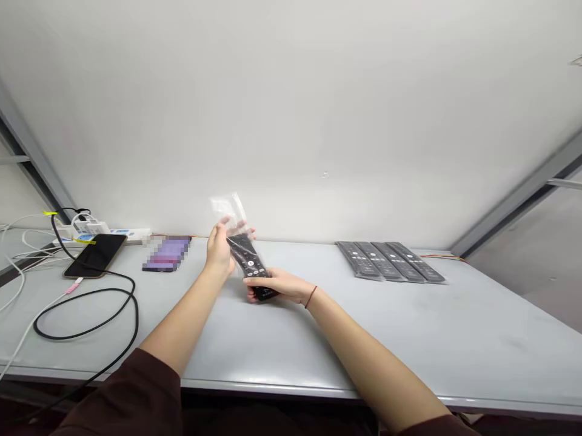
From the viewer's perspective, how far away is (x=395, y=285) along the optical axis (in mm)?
514

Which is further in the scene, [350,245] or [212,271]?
[350,245]

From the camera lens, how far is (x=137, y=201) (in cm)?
51.7

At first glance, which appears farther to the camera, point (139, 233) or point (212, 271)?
point (139, 233)

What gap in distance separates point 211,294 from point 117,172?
60.5 centimetres

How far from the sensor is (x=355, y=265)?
52.3 centimetres

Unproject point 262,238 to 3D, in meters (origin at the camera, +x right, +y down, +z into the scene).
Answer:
(-0.092, 0.086, 0.607)

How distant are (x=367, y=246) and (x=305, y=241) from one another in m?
0.168

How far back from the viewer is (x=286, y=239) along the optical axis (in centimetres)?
62.4

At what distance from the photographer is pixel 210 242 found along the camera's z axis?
330 millimetres

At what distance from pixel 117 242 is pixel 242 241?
39.1 cm

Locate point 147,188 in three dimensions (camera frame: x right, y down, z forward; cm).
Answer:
(-45.3, -12.6, 52.4)

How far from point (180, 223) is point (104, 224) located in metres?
0.201

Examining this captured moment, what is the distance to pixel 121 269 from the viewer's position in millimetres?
361

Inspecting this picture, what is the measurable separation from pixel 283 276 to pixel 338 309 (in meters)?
0.104

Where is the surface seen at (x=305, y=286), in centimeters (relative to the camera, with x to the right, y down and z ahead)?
(2.1, 15.3, 34.1)

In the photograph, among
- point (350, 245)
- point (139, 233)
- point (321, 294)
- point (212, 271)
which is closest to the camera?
point (212, 271)

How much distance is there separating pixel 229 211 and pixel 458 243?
27.58 inches

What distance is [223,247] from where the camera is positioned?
321mm

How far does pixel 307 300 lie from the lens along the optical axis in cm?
33.5

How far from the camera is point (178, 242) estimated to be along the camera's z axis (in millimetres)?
473

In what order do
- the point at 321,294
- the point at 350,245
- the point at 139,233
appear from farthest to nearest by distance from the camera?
1. the point at 350,245
2. the point at 139,233
3. the point at 321,294
